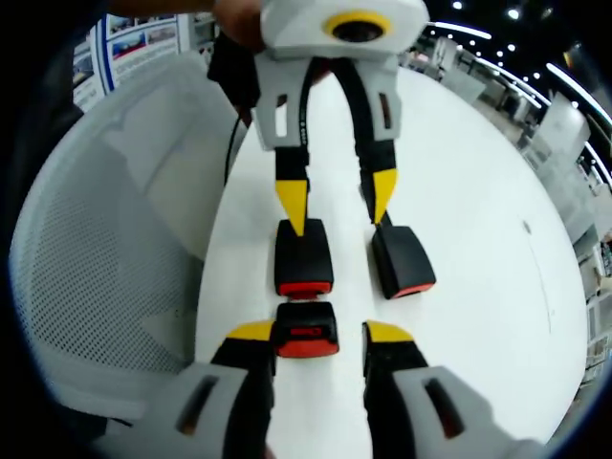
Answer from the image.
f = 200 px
Query: How far does the point at [310, 368] sit from the point at [405, 139]?
a: 42.5 cm b: 78.7 cm
Result: a
Query: How far back from the lens is the point at [374, 180]?
a: 13.7 cm b: 20.1 cm
Result: a
Query: If I'm looking through this camera, how far away is the point at [310, 368]?
a: 24.0 cm b: 8.9 cm c: 14.7 cm
Result: c
Query: What's the 3D distance the point at [374, 371] to the point at [233, 179]?
a: 125.5 cm b: 57.9 cm c: 26.7 cm
Result: c
Query: Compute the depth of the point at [405, 139] in camera coordinates.
a: 35.6 cm b: 50.6 cm c: 25.0 cm
Result: a
Query: Give the 3D distance separating the point at [263, 310] and the point at [228, 304].
a: 5.8 cm b: 16.2 cm c: 3.5 cm d: 9.7 cm
Result: c
